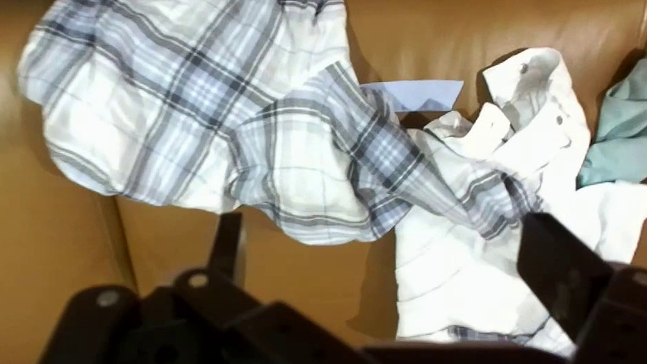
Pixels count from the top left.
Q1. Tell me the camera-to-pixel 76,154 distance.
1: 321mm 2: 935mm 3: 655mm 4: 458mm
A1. 4

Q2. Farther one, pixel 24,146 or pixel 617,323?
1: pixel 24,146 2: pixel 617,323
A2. 1

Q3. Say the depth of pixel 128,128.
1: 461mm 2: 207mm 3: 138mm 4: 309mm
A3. 1

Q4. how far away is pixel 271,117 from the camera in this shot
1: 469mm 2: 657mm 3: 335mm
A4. 1

